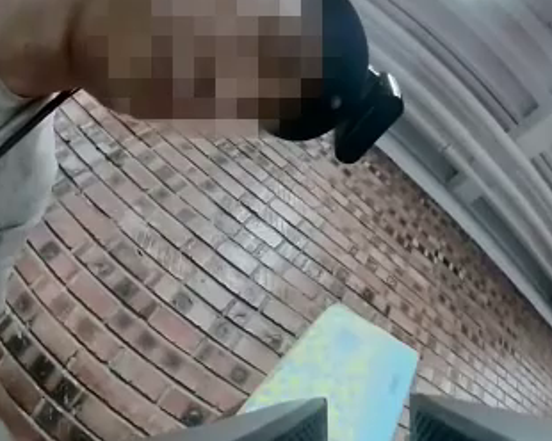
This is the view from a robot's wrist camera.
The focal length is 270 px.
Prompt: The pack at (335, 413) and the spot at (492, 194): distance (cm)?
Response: Around 170.4 centimetres

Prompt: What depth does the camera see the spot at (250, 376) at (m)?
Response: Around 0.550 metres

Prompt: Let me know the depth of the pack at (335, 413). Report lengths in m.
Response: Around 0.114 metres

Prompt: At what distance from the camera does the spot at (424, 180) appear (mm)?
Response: Around 1416 millimetres

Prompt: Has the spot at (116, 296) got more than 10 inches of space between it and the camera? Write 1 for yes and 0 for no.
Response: 1

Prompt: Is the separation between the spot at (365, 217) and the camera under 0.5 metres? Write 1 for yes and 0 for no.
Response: 0

